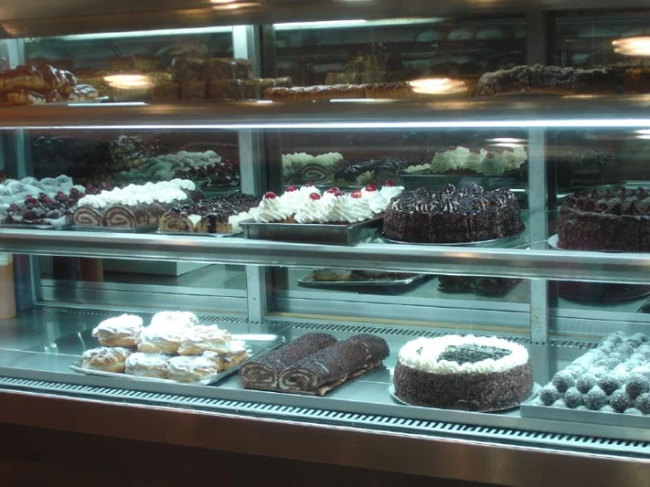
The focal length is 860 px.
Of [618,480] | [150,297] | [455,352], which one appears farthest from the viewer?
[150,297]

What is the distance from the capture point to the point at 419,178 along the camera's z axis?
348cm

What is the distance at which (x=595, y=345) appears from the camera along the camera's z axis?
3236 millimetres

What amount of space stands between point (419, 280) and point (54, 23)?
5.65 ft

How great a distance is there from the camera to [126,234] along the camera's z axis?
329 centimetres

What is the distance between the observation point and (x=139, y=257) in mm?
3172

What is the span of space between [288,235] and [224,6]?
812mm

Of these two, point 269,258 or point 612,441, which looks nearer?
point 612,441

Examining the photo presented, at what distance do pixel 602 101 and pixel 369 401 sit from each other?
1.19 meters

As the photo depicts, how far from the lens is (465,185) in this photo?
3361 mm

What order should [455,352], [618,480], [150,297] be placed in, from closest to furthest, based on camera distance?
[618,480] < [455,352] < [150,297]

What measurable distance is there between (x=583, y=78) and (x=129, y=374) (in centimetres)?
191

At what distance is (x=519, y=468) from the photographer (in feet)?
8.18

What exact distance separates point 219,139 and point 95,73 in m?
0.58

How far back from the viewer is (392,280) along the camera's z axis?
360 centimetres

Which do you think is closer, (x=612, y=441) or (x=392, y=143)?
(x=612, y=441)

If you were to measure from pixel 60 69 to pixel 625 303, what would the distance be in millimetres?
2518

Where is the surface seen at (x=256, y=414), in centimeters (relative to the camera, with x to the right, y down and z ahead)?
(-23, 57, 288)

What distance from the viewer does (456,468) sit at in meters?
2.58

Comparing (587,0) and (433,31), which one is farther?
(433,31)

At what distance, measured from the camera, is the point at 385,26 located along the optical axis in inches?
129

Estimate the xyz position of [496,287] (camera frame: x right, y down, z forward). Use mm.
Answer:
(683, 173, 3438)

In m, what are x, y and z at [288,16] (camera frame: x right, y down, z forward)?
(-0.12, -0.73, 2.77)
